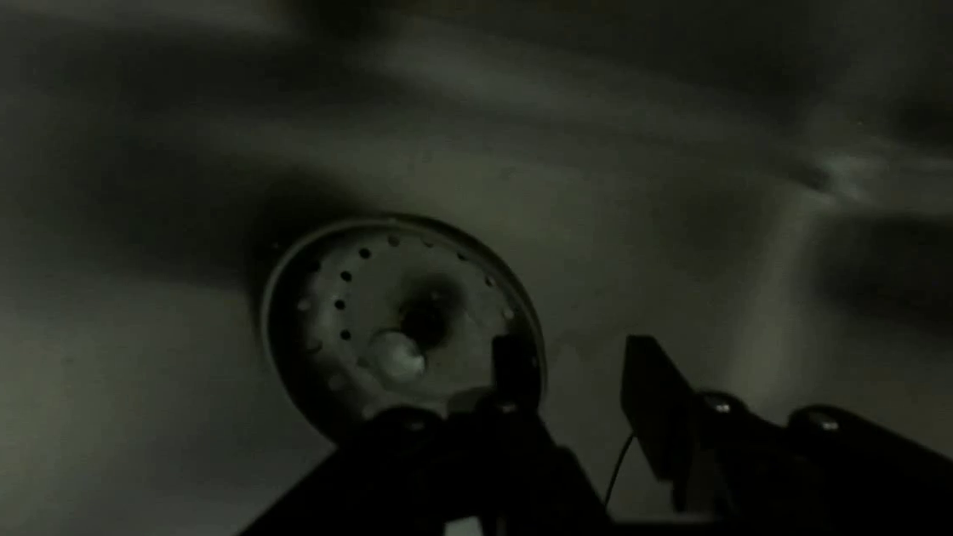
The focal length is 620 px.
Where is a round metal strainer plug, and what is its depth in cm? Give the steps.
Location: (392, 299)
Edge pixels: (266, 347), (523, 290)
Apparent size = sqrt((523 - 266)^2 + (347 - 290)^2) = 263 px
Real size ≈ 7.4 cm
Depth = focal length * real size / apparent size = 620 * 7.4 / 263 = 17.4 cm
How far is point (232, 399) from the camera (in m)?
0.190
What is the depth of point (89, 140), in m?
0.148
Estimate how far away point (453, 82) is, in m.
0.182
